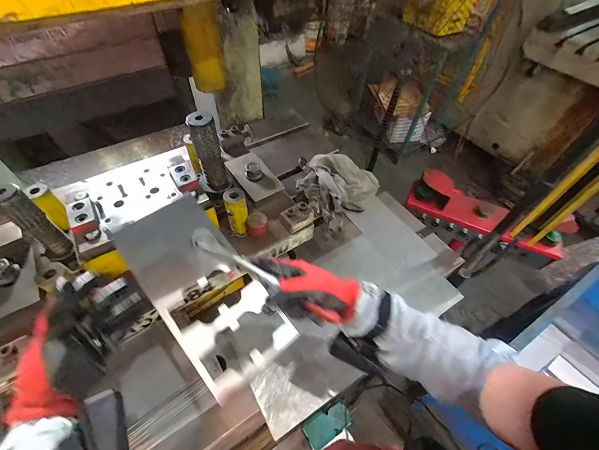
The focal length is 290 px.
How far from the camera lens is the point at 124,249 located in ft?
1.21

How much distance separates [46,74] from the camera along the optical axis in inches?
11.43

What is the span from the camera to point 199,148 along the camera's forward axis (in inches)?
20.58

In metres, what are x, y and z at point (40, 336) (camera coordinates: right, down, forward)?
(-0.266, 0.114, 0.290)

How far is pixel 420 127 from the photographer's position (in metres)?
2.44

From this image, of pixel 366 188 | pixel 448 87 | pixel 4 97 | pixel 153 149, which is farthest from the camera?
pixel 448 87

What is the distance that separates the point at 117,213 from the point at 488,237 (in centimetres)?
127.0

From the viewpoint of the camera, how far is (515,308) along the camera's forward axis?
1.62 m

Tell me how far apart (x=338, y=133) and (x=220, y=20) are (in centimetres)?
203.1

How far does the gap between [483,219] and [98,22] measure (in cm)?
125.2

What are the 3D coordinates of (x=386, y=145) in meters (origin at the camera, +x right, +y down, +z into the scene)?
(0.781, -0.718, 2.612)

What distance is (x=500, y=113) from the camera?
2.33 meters

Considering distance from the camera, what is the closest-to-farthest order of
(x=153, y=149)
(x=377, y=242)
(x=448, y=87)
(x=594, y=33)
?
(x=377, y=242) → (x=153, y=149) → (x=594, y=33) → (x=448, y=87)

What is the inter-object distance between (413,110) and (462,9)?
77.3 centimetres

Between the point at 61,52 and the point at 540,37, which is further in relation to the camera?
the point at 540,37

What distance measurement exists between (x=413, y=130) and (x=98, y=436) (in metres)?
2.68

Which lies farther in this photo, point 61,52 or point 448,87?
point 448,87

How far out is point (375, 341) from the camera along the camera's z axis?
0.38 metres

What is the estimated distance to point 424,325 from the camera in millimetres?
370

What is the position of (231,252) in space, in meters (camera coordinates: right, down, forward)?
(-0.092, 0.037, 0.385)

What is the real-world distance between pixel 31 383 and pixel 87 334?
68 mm

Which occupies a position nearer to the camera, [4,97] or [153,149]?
[4,97]

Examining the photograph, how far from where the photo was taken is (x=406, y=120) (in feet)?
7.63
